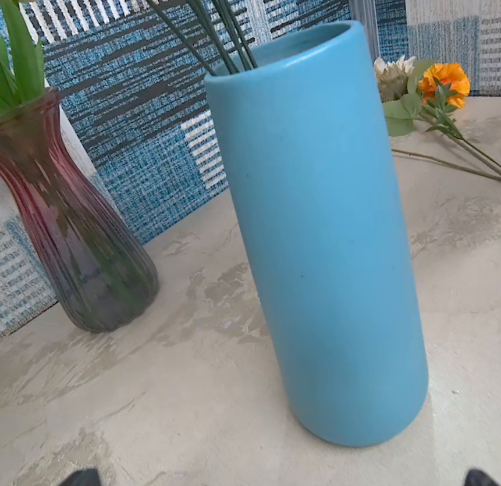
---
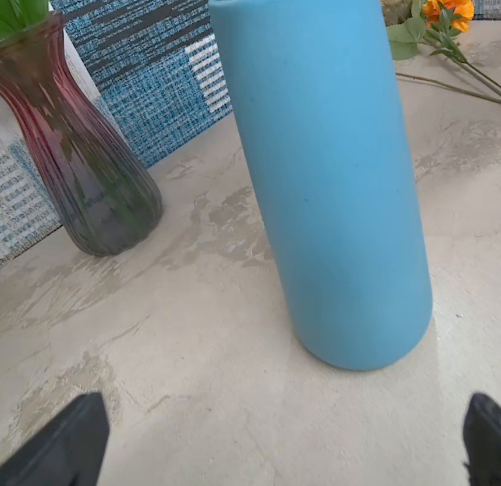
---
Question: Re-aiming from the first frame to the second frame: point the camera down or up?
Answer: down

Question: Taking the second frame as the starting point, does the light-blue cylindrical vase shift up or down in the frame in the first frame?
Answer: down

